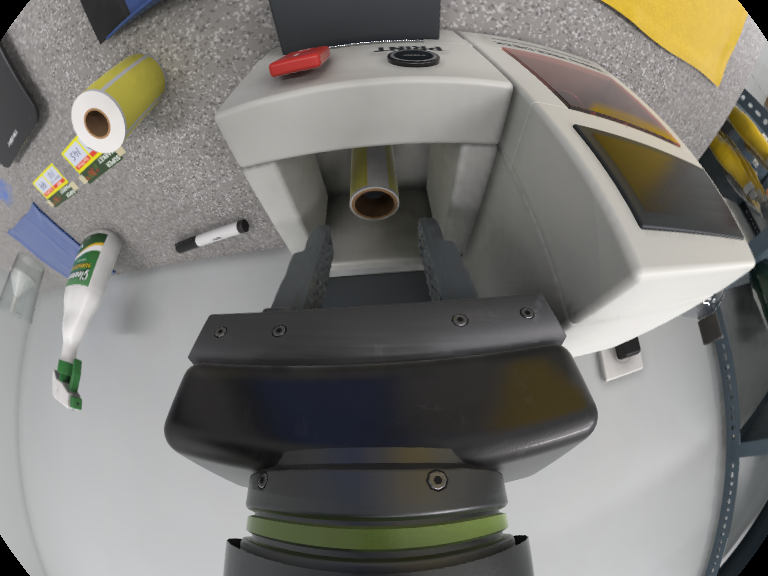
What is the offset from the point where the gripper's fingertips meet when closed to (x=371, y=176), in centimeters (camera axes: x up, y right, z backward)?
(3.6, -0.2, 0.4)

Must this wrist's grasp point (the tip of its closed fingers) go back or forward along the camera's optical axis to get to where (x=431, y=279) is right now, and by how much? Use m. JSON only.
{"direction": "back", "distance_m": 0.041}

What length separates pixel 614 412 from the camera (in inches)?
9.63

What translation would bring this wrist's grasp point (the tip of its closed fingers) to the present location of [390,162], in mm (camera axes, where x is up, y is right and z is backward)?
(53, 10, -10)

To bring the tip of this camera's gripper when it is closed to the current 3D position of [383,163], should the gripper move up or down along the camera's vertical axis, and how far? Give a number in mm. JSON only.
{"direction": "up", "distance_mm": 48}

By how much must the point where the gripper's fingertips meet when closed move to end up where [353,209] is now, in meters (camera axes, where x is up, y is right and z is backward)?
(0.019, -0.014, -0.009)

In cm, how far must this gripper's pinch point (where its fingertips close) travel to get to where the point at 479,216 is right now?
6.7

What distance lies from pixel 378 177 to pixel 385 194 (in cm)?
2.8

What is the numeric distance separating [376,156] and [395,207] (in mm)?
37

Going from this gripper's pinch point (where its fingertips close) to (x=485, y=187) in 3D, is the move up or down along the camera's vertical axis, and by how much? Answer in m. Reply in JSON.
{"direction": "up", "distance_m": 0.026}

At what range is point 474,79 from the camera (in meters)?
0.08

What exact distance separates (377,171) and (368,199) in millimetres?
29

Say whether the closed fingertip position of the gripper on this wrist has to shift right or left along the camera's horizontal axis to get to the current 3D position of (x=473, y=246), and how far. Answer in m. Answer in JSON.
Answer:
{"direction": "right", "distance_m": 0.067}

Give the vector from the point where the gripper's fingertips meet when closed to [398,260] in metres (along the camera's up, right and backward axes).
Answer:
(-0.010, 0.017, -0.050)

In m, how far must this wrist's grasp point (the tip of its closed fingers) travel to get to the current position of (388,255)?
0.05

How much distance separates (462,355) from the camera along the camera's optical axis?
0.214 ft

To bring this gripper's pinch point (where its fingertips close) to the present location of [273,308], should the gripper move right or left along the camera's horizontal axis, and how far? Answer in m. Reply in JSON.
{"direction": "left", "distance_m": 0.035}

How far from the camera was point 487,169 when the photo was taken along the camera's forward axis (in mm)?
128

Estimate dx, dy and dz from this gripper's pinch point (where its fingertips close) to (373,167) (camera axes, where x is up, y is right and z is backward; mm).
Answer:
(44, -1, 1)

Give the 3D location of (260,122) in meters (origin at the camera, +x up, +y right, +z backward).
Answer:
(0.071, -0.053, -0.095)
